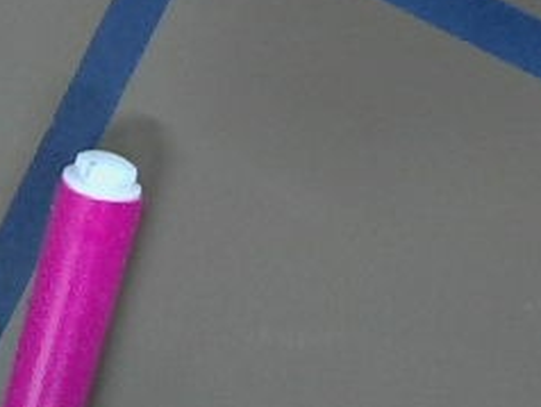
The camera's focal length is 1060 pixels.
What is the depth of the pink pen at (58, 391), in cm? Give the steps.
Real span ≈ 1.5 cm
Opposite edges: (13, 379), (87, 399)
Span in the image = sqrt((87 - 13)^2 + (399 - 379)^2) = 77 px
Depth = focal length * real span / span in the image = 1060 * 1.5 / 77 = 20.6 cm
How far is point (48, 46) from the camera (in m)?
0.201
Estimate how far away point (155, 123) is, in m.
0.203
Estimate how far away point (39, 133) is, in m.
0.204
